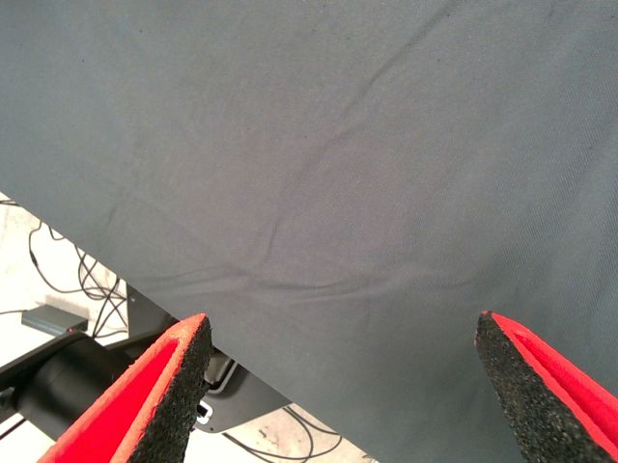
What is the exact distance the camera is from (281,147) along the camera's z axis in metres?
0.235

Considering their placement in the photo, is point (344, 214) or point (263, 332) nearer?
point (344, 214)

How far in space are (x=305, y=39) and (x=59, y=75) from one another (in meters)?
0.183

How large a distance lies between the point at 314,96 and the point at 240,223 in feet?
0.305

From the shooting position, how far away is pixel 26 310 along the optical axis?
1.452 m

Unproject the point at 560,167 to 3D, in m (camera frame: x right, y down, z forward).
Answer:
(0.135, -0.039, 0.200)

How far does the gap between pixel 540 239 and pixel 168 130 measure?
241mm

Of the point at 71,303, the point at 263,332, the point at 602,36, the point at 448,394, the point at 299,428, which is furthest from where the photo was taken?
the point at 71,303

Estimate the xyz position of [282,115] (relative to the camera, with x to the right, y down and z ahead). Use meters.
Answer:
(-0.018, -0.077, 0.232)

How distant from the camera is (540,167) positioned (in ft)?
0.663

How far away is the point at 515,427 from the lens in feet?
0.262

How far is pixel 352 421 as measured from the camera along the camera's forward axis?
249mm

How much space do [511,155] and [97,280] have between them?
145.2 cm

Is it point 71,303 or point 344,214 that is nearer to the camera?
point 344,214

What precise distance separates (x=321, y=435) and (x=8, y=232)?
1.401 m

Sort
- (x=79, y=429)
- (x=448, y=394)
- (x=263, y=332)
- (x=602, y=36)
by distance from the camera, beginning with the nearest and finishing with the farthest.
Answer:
(x=79, y=429), (x=602, y=36), (x=448, y=394), (x=263, y=332)

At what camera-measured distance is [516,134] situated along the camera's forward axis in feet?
0.664

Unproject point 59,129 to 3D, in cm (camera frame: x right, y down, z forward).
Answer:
(-18.6, -8.0, 27.1)

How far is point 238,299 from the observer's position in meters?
0.257

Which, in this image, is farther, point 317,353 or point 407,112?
point 317,353

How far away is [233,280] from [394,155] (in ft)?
0.439

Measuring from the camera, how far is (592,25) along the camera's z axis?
187 mm

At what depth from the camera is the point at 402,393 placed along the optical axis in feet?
0.783
